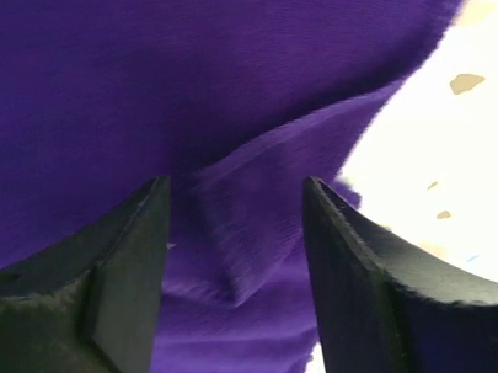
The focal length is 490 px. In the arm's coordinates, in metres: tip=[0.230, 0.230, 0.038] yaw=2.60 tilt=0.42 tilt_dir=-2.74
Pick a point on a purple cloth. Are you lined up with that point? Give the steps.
Purple cloth: pixel (80, 14)
Where the gripper would land: (222, 157)
Gap right in the image ~ -0.037 m
Gap up in the image ~ 0.052 m
Image right, in the arm's axes = (cos(yaw), sin(yaw)) = (cos(2.60), sin(2.60)) = (-0.857, 0.516)
Image up, in the arm's axes = (-sin(yaw), cos(yaw)) = (-0.516, -0.857)
Move = gap right * image right + gap up * image up = -0.037 * (-0.857, 0.516) + 0.052 * (-0.516, -0.857) = (0.005, -0.064) m
Target = tip + move = (0.230, 0.230) + (0.005, -0.064) = (0.235, 0.166) m
Length of the move = sqrt(0.005**2 + (-0.064)**2) = 0.064 m
Lined up (within 0.02 m)? 0.064 >= 0.02, so no
